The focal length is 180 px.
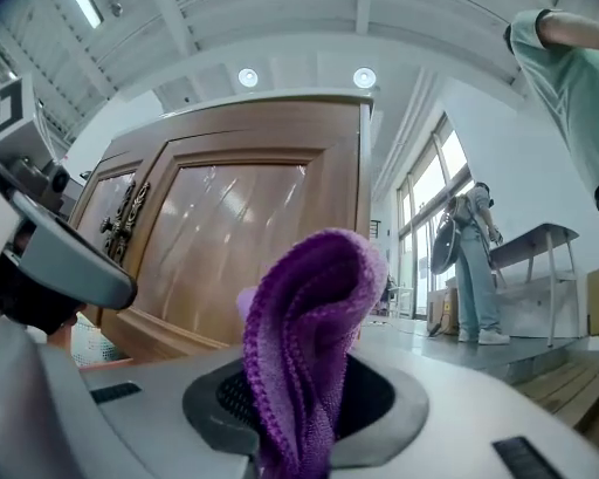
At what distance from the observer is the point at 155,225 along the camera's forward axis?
0.174m

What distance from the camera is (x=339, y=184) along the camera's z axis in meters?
0.154

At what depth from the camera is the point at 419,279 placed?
344.1 cm

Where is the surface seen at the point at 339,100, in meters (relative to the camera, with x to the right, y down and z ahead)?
(0.053, -0.191, 0.205)

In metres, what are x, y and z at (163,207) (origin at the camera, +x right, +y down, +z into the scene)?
(-0.161, -0.039, 0.181)

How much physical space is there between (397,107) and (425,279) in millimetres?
4221

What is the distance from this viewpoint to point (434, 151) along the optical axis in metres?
3.475

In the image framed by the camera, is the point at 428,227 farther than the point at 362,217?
Yes

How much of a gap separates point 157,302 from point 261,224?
0.424 ft

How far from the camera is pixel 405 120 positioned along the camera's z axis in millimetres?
3656

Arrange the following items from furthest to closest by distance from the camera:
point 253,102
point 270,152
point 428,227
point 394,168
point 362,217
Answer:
point 394,168
point 428,227
point 253,102
point 270,152
point 362,217

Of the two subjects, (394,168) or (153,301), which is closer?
(153,301)

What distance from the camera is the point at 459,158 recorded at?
2511 millimetres

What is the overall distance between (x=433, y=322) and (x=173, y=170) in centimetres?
227.4

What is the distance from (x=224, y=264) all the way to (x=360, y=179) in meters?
0.144

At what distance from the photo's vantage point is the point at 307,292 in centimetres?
7.1

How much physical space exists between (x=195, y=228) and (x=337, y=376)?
172 mm

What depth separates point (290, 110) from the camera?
20.7cm

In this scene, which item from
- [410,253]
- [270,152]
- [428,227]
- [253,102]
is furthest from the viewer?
[410,253]

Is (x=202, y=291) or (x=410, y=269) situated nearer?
(x=202, y=291)

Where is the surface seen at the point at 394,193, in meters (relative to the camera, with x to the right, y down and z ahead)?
(3.247, -1.599, 5.519)

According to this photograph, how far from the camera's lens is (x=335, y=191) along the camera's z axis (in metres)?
0.152

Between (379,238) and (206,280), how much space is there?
6.361m
